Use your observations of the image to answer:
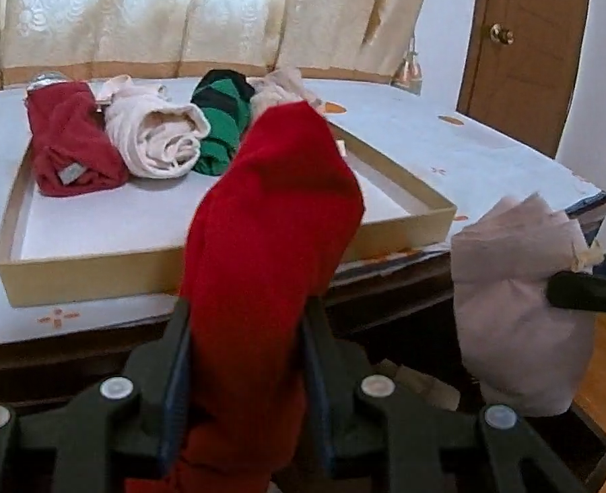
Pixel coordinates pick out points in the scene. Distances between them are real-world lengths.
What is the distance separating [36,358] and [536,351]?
0.816ft

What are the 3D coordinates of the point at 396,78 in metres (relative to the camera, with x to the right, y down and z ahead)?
(0.237, -0.397, 0.921)

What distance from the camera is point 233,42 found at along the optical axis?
66.9cm

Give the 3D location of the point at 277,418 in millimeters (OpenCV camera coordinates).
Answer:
(-6, 49, 110)

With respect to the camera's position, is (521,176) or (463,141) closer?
(521,176)

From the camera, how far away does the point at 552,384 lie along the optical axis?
18.7cm

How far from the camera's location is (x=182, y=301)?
0.362ft

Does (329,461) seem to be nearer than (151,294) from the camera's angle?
Yes

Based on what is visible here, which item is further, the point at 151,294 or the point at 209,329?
the point at 151,294

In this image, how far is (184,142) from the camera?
285 mm

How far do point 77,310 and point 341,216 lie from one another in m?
0.14

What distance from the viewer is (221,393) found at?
0.10m

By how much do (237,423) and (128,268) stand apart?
0.12 metres

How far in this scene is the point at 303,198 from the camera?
0.378ft

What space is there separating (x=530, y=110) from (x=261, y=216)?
162.6 cm

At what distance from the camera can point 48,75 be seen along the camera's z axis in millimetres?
312

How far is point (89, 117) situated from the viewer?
29.3 centimetres

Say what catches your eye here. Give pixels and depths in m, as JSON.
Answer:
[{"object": "red roll", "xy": [267, 230], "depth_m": 0.108}]
